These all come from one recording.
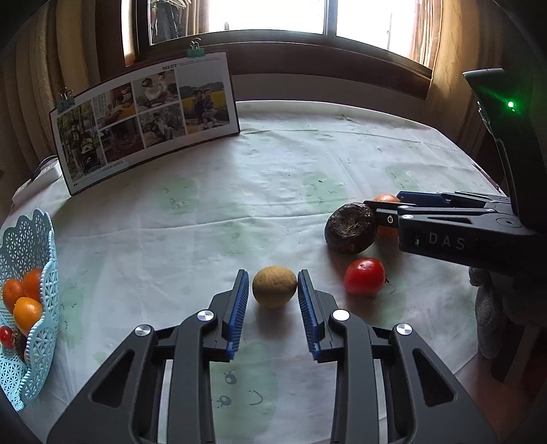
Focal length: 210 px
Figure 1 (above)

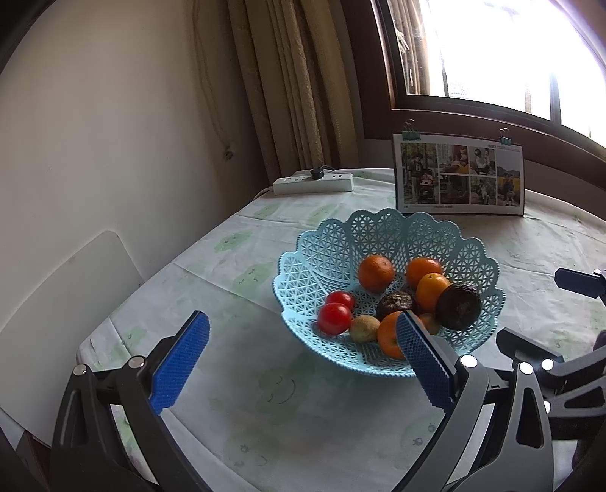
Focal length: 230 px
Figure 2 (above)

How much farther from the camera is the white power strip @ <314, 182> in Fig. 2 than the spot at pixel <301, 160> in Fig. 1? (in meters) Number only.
0.256
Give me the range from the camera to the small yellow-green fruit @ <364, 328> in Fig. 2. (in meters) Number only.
0.180
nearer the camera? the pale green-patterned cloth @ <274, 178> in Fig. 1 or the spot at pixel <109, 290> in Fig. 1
spot at pixel <109, 290> in Fig. 1
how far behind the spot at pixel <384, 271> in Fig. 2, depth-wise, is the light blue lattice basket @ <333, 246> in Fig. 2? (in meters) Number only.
0.053
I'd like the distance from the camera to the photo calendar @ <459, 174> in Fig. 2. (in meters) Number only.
0.327
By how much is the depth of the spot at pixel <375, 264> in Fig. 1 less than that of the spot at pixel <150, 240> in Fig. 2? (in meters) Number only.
0.464
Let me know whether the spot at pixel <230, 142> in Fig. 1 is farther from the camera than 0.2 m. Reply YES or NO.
YES.
